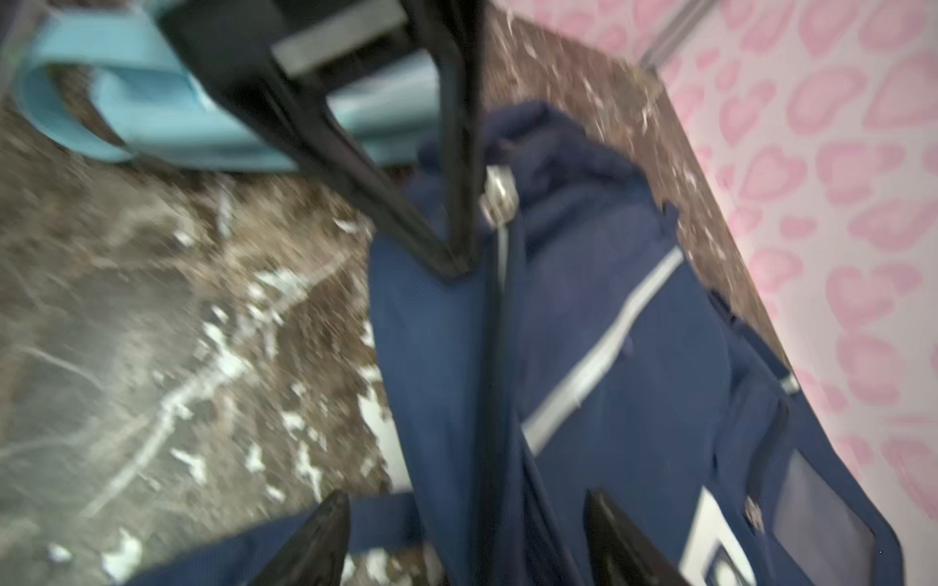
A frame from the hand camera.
Operator: Is the large navy-blue fabric backpack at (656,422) positioned less than 10 cm from the arm's fingertips? Return JSON.
Robot: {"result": false}
